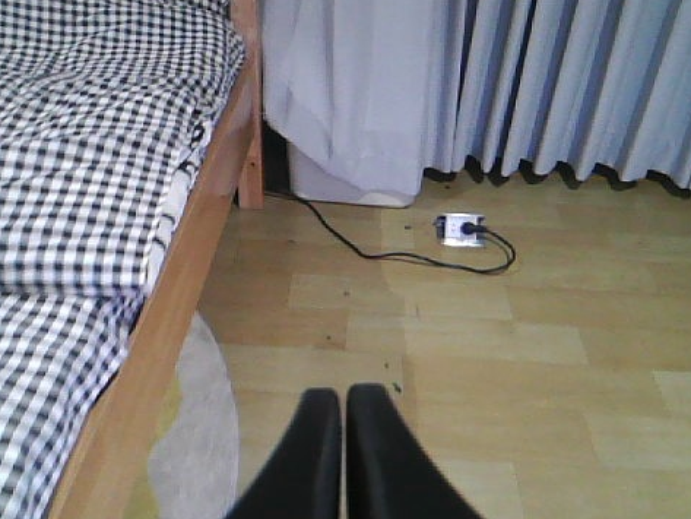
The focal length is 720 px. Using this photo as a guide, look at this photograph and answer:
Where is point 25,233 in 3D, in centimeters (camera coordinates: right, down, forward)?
(-35.1, -2.9, 79.5)

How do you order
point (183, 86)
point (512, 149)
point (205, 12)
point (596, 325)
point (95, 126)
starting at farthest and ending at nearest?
point (512, 149), point (596, 325), point (205, 12), point (183, 86), point (95, 126)

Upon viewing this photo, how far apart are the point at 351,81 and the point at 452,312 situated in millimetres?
602

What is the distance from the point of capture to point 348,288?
1.650 meters

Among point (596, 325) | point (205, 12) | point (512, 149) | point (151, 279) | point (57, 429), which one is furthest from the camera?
point (512, 149)

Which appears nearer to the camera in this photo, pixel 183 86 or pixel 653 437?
pixel 183 86

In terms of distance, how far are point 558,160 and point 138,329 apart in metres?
1.552

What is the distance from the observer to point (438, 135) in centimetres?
198.2

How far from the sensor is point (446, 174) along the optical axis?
2.040 meters

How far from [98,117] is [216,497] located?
24.27 inches

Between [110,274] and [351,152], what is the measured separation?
108.4cm

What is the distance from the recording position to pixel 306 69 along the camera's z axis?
173.2 centimetres

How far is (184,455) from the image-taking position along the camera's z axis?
1225 millimetres

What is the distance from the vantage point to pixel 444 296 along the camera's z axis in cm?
164.7

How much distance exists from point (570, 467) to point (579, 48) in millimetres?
1088

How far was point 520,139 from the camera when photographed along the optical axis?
197.9 cm

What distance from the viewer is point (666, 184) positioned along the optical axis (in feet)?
6.967

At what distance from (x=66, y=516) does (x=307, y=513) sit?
2.308ft

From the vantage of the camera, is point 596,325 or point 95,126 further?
point 596,325

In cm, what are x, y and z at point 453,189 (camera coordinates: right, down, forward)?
(30.8, -20.0, 205.4)

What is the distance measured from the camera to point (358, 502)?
0.097m

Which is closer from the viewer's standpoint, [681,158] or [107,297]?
[107,297]

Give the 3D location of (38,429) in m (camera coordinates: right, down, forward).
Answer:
(-0.283, 0.157, 0.670)
